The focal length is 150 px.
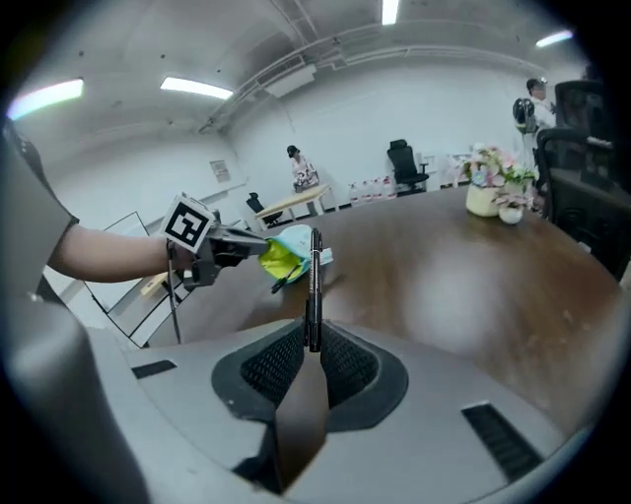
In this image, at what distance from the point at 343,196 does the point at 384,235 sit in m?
3.237

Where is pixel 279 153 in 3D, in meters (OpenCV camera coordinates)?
(-0.857, -2.321, 3.205)

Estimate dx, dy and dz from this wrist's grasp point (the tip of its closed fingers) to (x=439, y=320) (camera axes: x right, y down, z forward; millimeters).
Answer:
(165, 39, 40)

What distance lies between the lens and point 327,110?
7.979 feet

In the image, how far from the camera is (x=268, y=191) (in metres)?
3.856

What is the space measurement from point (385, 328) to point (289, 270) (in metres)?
0.232

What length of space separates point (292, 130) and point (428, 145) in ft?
9.582

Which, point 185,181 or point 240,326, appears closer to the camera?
point 240,326

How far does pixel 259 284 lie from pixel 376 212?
1.554ft

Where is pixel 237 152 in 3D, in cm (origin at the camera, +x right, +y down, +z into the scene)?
(-215.1, -267.9, 343.1)

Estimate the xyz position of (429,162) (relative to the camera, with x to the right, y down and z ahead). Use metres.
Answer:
(2.129, -1.600, 2.145)

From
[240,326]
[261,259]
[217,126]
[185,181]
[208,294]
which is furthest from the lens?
[217,126]

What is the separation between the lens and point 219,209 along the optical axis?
3.097m

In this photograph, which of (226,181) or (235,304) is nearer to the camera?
(235,304)

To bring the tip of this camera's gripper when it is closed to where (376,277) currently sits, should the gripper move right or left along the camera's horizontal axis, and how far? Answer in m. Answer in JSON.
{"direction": "right", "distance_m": 0.119}

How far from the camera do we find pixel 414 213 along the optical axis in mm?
417

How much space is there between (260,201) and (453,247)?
4505 millimetres

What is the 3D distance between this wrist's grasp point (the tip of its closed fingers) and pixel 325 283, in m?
0.192

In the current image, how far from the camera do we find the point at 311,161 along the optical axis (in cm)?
313.7

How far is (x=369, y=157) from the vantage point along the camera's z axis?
2.740 m

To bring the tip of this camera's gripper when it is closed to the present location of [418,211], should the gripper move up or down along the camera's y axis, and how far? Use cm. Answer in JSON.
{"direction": "up", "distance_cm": 17.5}

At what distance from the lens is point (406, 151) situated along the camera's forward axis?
7.460 feet

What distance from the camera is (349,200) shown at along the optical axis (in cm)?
335.4

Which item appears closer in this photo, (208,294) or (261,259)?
(261,259)

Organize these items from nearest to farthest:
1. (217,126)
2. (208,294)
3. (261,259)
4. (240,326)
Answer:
(240,326), (261,259), (208,294), (217,126)

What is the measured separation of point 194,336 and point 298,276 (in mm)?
306

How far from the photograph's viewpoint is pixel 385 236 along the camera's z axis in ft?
1.192
